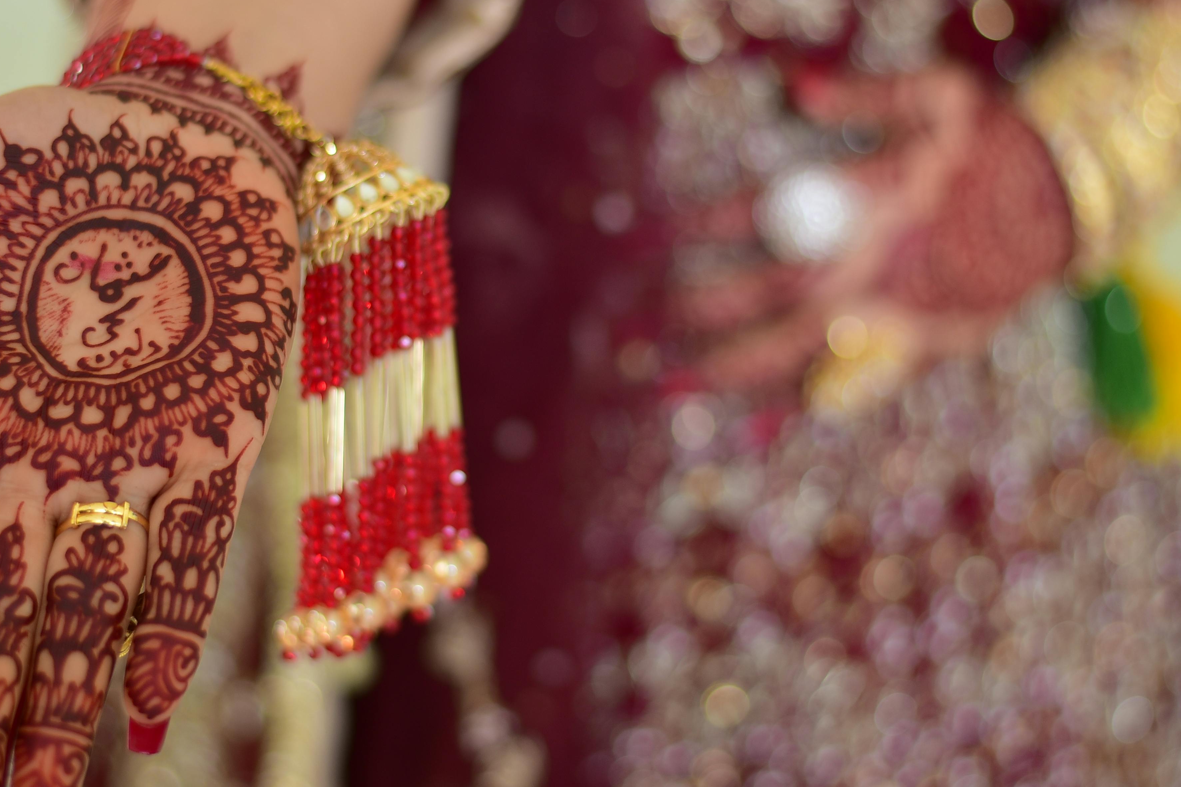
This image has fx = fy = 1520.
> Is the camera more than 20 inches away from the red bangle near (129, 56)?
No.
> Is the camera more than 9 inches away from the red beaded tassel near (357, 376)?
Yes.
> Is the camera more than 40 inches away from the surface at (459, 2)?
No.
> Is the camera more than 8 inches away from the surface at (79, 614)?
Yes.
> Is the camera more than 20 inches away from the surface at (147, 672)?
No.
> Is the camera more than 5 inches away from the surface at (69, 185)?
Yes.
